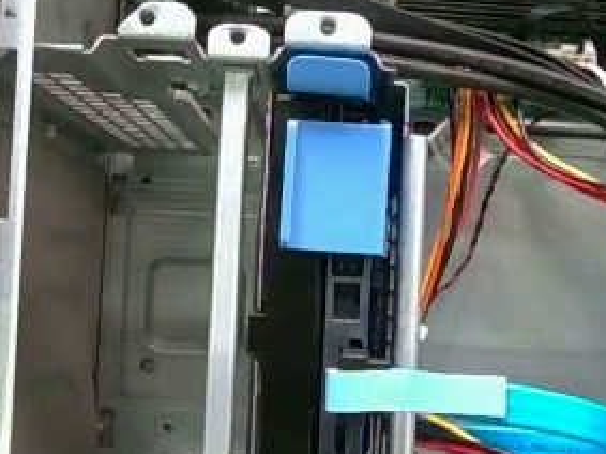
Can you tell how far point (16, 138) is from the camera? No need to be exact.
Maybe 16 centimeters.

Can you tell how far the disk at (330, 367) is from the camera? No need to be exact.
Maybe 17 centimeters.

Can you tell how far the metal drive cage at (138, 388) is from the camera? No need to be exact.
Maybe 32 centimeters.

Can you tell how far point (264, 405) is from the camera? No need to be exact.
Maybe 17 centimeters.

